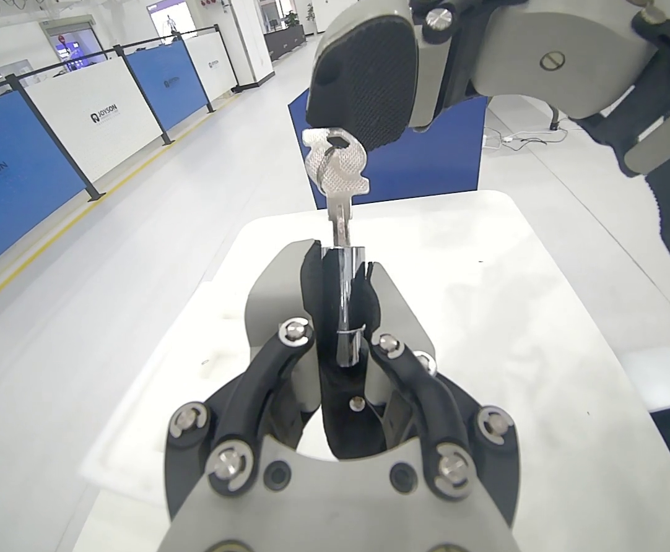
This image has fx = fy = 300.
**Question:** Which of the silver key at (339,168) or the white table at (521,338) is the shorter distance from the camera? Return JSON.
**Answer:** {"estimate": "silver key"}

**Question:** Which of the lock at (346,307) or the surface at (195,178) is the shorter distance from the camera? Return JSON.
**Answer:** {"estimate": "lock at (346,307)"}

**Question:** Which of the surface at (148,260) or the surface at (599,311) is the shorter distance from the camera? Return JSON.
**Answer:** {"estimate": "surface at (599,311)"}

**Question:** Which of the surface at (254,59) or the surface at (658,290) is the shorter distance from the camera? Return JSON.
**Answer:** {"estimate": "surface at (658,290)"}

